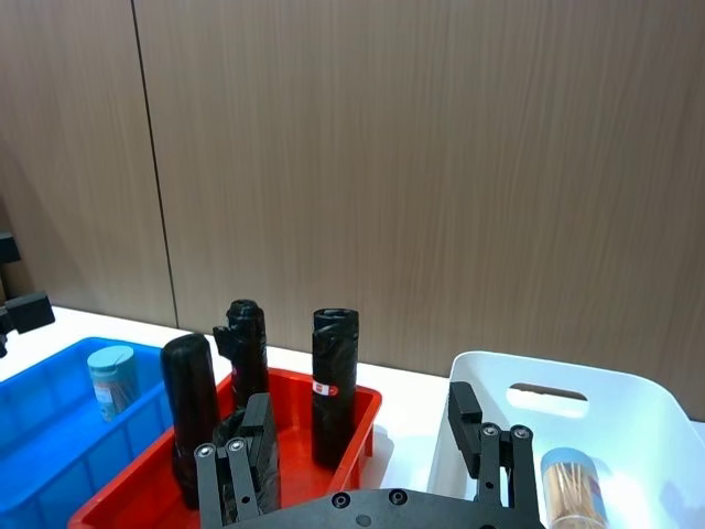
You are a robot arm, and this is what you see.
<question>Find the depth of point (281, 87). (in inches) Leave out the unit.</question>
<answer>22.2</answer>
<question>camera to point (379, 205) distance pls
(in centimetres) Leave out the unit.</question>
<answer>57.2</answer>
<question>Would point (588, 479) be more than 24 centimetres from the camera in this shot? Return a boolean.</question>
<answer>True</answer>
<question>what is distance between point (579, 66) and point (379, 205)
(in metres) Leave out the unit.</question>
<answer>0.271</answer>
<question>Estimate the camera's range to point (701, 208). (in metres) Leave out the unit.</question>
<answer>0.460</answer>
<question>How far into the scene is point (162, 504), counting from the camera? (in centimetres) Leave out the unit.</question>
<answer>38.8</answer>
